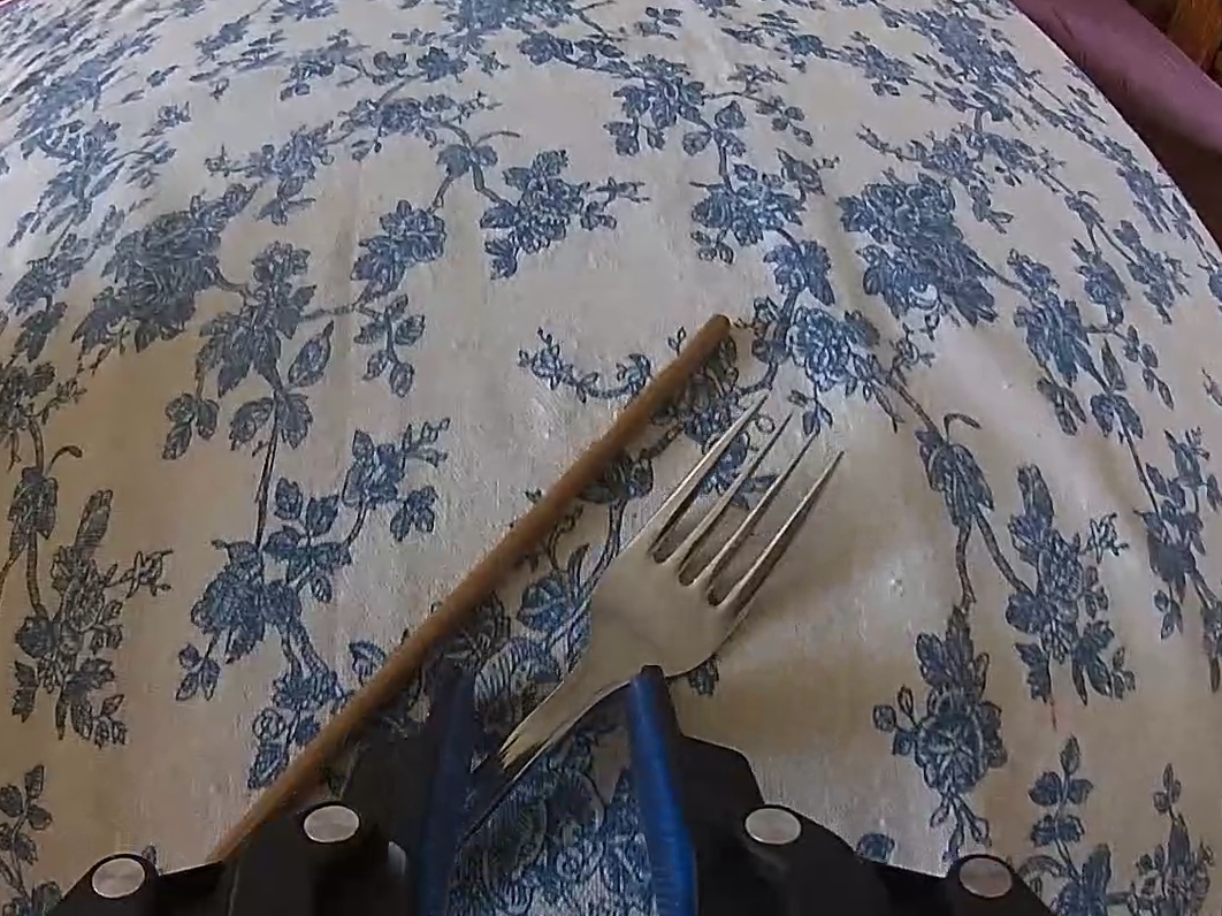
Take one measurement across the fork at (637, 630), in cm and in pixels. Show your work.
True span ≈ 2.4 cm
Opposite edges: (592, 593), (687, 671)
Apparent span = √((687 − 592)² + (671 − 593)²) = 123 px
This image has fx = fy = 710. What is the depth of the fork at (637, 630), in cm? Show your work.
Depth = focal length × true span ÷ apparent span = 710 × 2.4 ÷ 123 = 13.9 cm
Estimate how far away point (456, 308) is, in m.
0.170
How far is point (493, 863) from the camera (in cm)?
11.7
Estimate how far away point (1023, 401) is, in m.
0.156
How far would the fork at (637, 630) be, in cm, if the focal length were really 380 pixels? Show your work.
Depth = focal length × true span ÷ apparent span = 380 × 2.4 ÷ 123 = 7.4 cm
